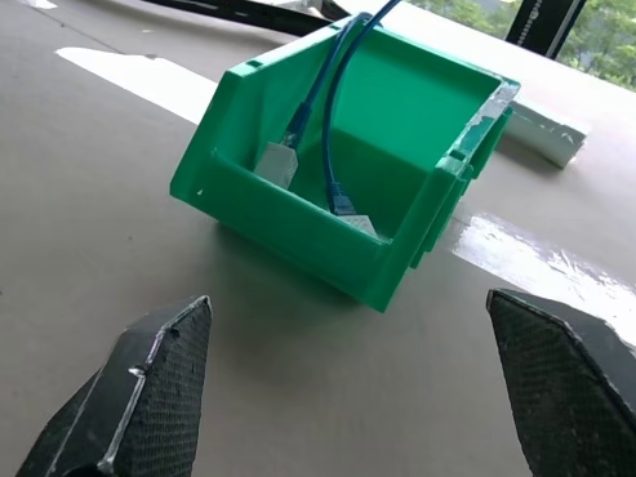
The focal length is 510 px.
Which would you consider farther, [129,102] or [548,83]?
[548,83]

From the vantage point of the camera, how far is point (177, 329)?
0.267ft

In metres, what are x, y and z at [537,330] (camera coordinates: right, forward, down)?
(0.036, 0.084, 0.015)

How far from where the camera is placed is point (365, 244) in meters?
0.217

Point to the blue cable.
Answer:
(330, 98)

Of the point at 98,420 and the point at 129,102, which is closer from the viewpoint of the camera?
the point at 98,420

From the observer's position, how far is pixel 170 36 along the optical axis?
45.3cm

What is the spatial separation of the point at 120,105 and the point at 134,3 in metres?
0.203

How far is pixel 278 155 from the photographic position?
0.877ft

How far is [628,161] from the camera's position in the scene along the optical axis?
18.43 inches

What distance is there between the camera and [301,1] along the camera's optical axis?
535 millimetres

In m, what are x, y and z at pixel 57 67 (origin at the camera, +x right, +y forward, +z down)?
(-0.193, 0.372, -0.127)

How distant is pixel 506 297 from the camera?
9.8 centimetres

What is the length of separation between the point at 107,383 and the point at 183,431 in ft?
0.064

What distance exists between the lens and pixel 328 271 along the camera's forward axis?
22.8 centimetres

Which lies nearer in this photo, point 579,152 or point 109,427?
point 109,427

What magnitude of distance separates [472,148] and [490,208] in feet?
0.491

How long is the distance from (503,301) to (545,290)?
22.7cm
